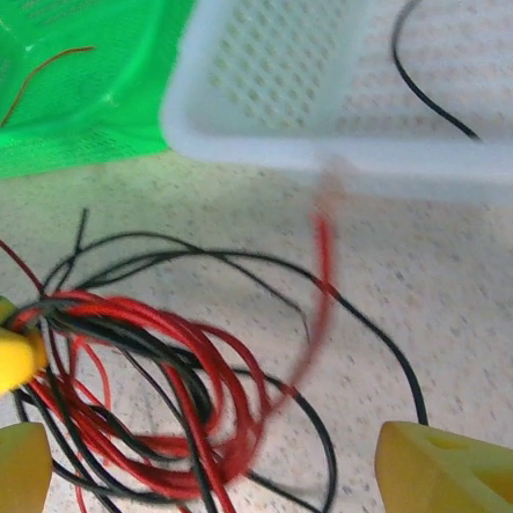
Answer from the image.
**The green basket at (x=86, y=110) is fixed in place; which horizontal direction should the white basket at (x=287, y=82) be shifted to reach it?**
left

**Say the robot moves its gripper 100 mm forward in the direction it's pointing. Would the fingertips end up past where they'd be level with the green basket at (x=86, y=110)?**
no

